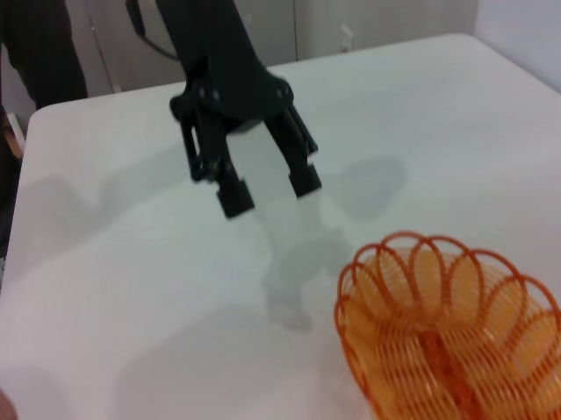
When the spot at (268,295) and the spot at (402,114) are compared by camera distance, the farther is the spot at (402,114).
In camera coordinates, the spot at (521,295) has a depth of 34.3 centimetres.
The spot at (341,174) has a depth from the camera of 52.9 centimetres.
